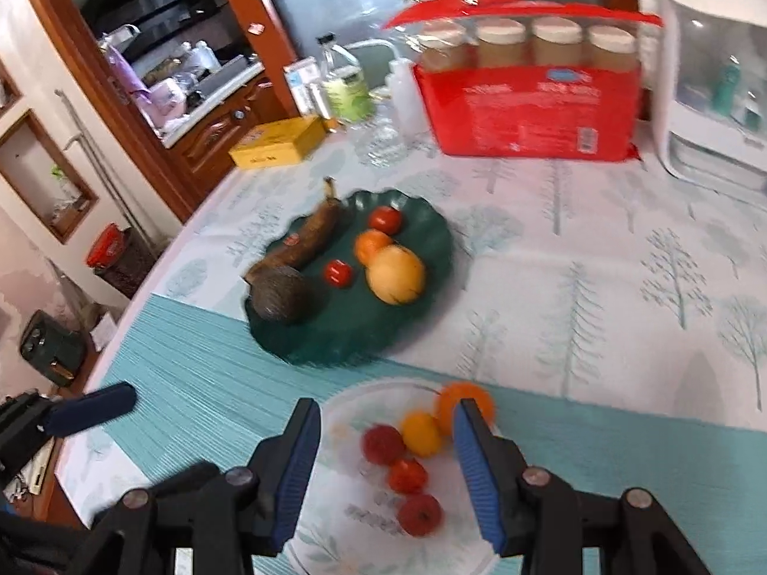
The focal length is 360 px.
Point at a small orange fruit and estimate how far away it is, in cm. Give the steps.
Location: (422, 438)
Endpoints: (411, 411), (429, 456)
Size in pixels = √((429 − 411)² + (456 − 411)²) = 48 px
Real size ≈ 3.7 cm
Distance from the camera = focal length × real size / size in pixels = 360 × 3.7 / 48 = 27.8 cm
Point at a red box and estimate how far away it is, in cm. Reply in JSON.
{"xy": [556, 112], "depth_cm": 35.3}
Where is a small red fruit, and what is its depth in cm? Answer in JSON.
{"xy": [419, 515], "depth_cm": 22.0}
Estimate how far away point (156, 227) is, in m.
1.405
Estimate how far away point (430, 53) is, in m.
0.337
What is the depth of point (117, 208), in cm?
124.7
